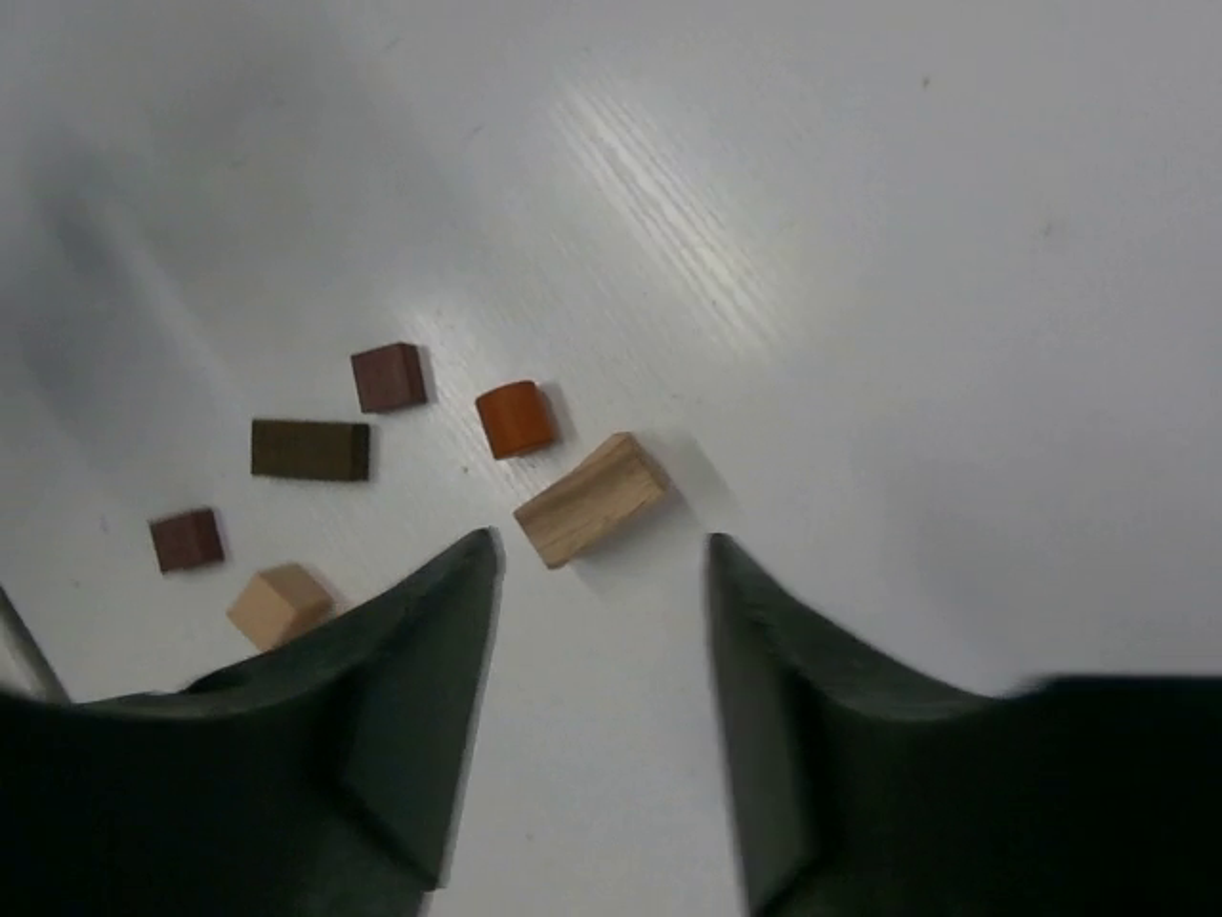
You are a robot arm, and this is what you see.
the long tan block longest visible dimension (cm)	6.3
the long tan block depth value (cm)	31.1
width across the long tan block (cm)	3.3
